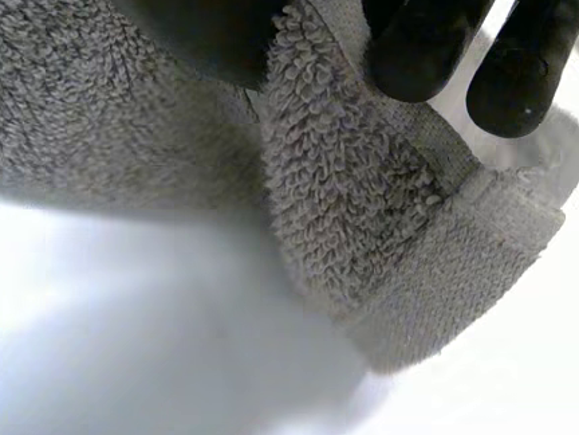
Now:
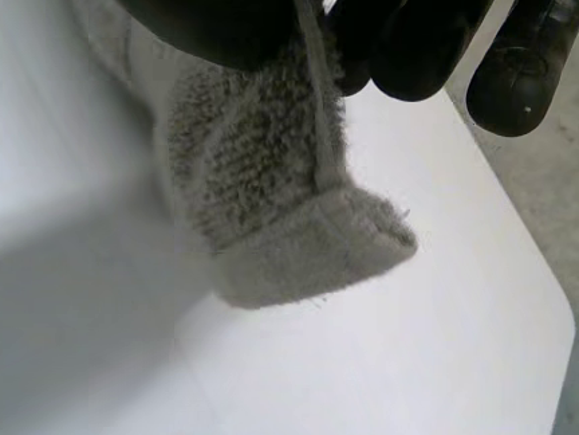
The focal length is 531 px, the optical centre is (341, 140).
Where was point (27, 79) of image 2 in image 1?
[200, 302]
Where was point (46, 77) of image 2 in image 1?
[230, 290]
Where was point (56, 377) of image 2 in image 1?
out of view
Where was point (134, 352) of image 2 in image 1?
out of view
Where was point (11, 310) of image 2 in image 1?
out of view
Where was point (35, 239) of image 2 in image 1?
out of view
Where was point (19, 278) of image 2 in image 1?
out of view
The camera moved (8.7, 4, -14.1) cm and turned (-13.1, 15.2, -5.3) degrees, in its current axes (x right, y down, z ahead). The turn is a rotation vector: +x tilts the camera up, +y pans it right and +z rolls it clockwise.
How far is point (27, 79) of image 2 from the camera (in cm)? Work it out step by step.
Match in image 1: (200, 302)
Lens distortion: small
Without the rotation = (200, 302) rotated by (13.1, -15.2, 5.3) degrees = (33, 165)
Disparity in y = 165 - 79 = 86 px
Pixels from centre = 165 - 140 = 25 px
Depth = (focal length * move down - pixels from centre * move ahead) / disparity = (531 * 4 - 25 * (-14.1)) / 86 = (2124 - (-352.5)) / 86 = 2476.5 / 86 = 28.8 cm
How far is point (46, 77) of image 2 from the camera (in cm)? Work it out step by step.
Match in image 1: (230, 290)
Lens distortion: small
Without the rotation = (230, 290) rotated by (13.1, -15.2, 5.3) degrees = (68, 154)
Disparity in y = 154 - 77 = 77 px
Pixels from centre = 154 - 140 = 14 px
Depth = (focal length * move down - pixels from centre * move ahead) / disparity = (531 * 4 - 14 * (-14.1)) / 77 = (2124 - (-197.4)) / 77 = 2321.4 / 77 = 30.1 cm
